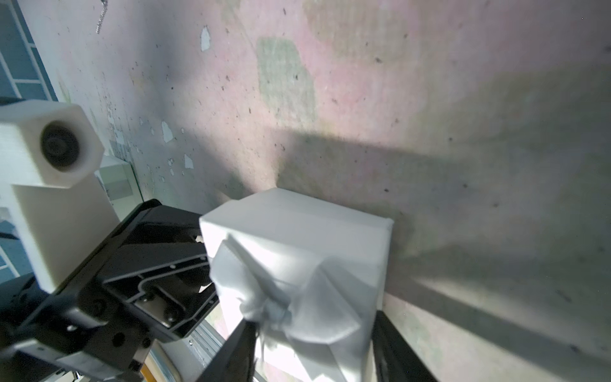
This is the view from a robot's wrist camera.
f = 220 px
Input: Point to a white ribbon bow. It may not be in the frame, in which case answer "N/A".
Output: (323, 307)
